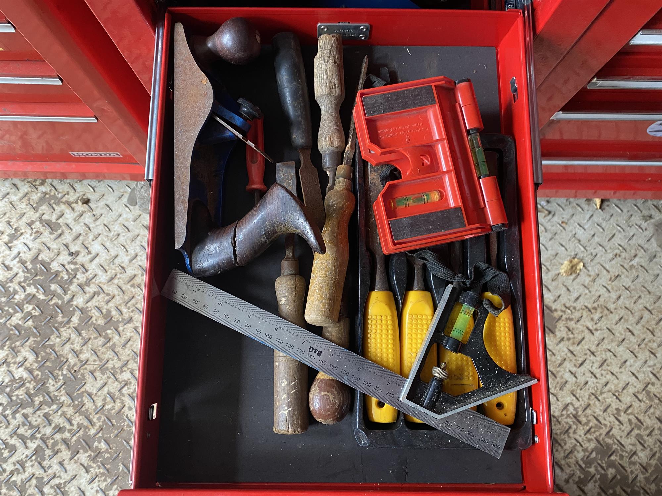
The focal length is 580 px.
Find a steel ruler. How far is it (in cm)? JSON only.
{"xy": [327, 359], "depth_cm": 46.3}
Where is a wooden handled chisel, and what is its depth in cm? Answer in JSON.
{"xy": [298, 117], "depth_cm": 50.9}
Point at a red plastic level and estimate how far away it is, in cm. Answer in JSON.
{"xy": [427, 163], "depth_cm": 47.2}
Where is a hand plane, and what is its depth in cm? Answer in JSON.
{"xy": [206, 180], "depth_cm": 50.1}
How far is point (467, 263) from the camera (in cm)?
48.7
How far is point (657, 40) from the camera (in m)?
0.503
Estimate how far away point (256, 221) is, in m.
0.461
